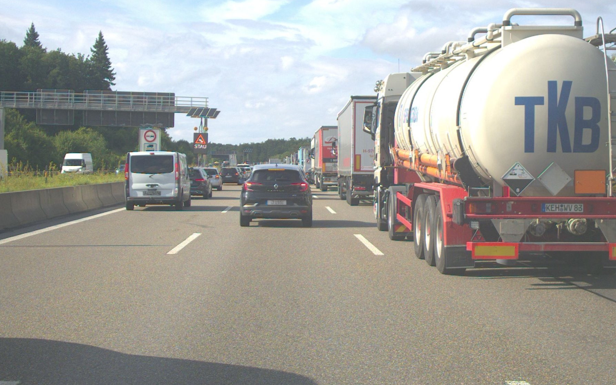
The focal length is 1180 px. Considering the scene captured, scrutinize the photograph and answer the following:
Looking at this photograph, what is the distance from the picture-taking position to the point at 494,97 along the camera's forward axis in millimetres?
14687

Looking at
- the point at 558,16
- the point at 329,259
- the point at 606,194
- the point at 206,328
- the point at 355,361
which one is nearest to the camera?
the point at 355,361

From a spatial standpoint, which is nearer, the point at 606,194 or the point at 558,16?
the point at 606,194

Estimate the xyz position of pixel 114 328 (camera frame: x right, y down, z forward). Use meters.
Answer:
(-1.79, 1.25, 10.94)

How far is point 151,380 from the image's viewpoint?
328 inches

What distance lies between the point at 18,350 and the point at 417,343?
3348 mm

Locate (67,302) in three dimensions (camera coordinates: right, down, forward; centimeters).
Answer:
(-265, 121, 1308)

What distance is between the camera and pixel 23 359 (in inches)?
365

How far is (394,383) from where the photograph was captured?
27.5ft

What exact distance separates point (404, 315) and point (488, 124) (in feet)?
11.5

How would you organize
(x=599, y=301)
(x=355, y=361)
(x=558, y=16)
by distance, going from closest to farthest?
(x=355, y=361)
(x=599, y=301)
(x=558, y=16)

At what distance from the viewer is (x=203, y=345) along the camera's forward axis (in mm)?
10032

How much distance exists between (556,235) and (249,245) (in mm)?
7465

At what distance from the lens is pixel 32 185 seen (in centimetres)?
3448

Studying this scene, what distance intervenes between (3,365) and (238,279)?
6.89m

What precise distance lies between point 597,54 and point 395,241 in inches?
380

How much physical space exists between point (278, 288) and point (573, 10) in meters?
5.25

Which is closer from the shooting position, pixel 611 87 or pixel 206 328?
pixel 206 328

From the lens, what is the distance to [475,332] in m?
10.9

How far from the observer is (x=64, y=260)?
61.1 ft

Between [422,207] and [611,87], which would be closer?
[611,87]

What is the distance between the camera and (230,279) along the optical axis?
15732mm

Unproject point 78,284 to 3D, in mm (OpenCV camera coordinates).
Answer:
(-2917, 1157, 15034)
